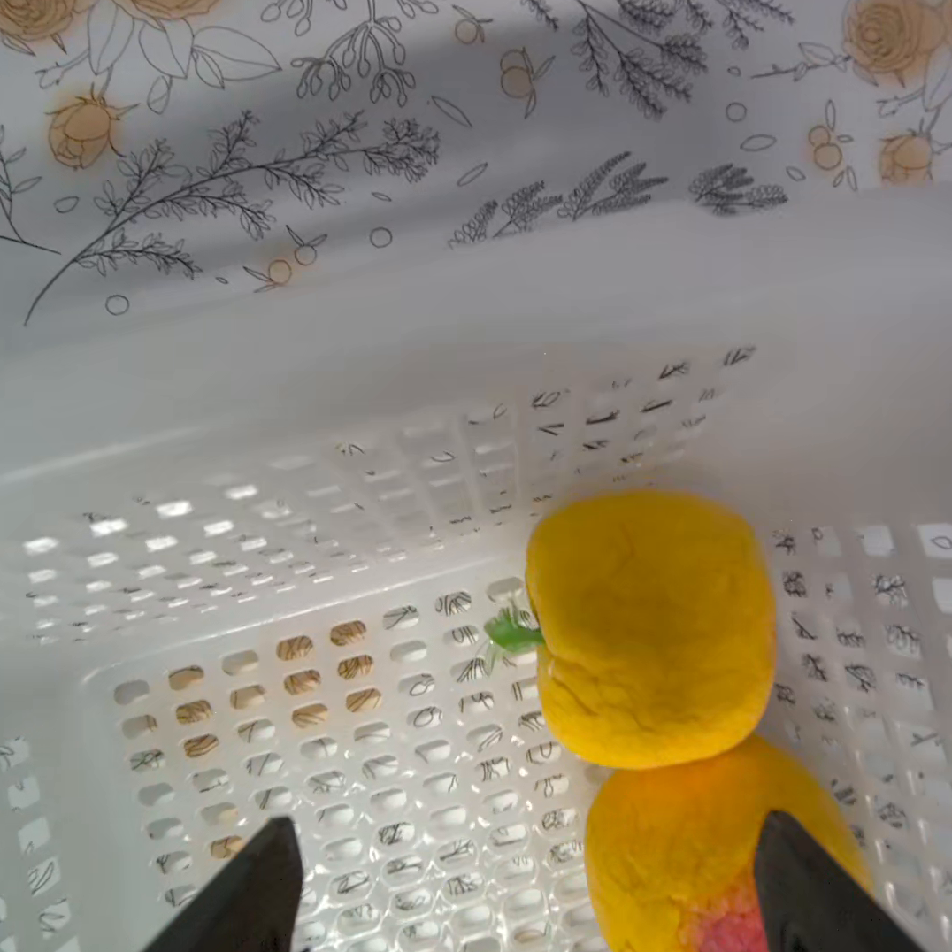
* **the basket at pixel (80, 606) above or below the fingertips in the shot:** above
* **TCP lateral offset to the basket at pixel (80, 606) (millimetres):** 104 left
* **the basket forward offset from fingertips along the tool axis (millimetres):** 51
